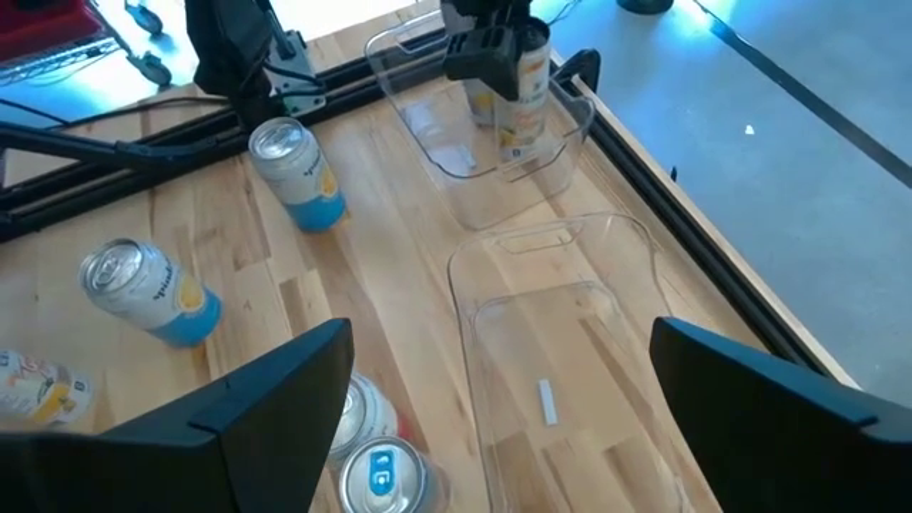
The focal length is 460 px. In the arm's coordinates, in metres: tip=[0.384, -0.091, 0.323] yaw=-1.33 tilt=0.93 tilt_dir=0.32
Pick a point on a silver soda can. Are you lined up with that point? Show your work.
Silver soda can: at (391, 479)
Going straight down, the gripper lands at: (519, 488)
Offset right in the image: about -0.077 m
Offset up in the image: about -0.007 m
Image right, in the arm's axes = (cos(yaw), sin(yaw)) = (cos(-1.33), sin(-1.33)) = (0.238, -0.971)
Image up, in the arm's axes = (-sin(yaw), cos(yaw)) = (0.971, 0.238)
Move = offset right * image right + offset up * image up = -0.077 * (0.238, -0.971) + (-0.007) * (0.971, 0.238) = (-0.025, 0.073) m
Goal = tip + move = (0.384, -0.091) + (-0.025, 0.073) = (0.359, -0.018) m
Length of the move = sqrt((-0.025)^2 + 0.073^2) = 0.077 m
Lined up (within 0.02 m)? 0.077 >= 0.02, so no
